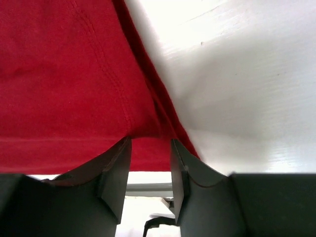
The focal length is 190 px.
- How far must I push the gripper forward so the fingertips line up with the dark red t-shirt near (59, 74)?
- Something like 1.3 inches.
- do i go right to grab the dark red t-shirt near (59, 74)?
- No.
